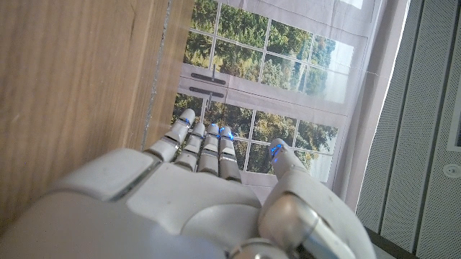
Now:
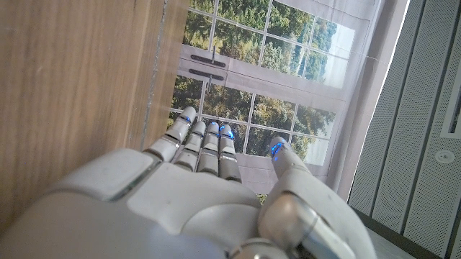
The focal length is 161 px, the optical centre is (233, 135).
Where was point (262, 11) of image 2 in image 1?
[261, 30]
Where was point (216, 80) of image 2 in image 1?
[216, 98]
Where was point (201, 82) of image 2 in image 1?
[201, 99]
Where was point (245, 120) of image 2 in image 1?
[246, 136]
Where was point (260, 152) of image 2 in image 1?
[261, 169]
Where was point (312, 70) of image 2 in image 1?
[313, 85]
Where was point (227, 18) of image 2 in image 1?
[227, 37]
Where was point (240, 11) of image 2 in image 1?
[239, 31]
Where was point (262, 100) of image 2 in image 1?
[263, 116]
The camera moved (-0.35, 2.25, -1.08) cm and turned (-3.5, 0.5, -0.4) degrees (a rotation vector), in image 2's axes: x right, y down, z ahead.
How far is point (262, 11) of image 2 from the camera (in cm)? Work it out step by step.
In image 1: (261, 30)
Lens distortion: small, but non-square pixels can throw off triangulation
Depth ~ 60.9 cm
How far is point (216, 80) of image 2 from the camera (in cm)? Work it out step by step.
In image 1: (216, 98)
Lens distortion: small, but non-square pixels can throw off triangulation
Depth ~ 60.3 cm
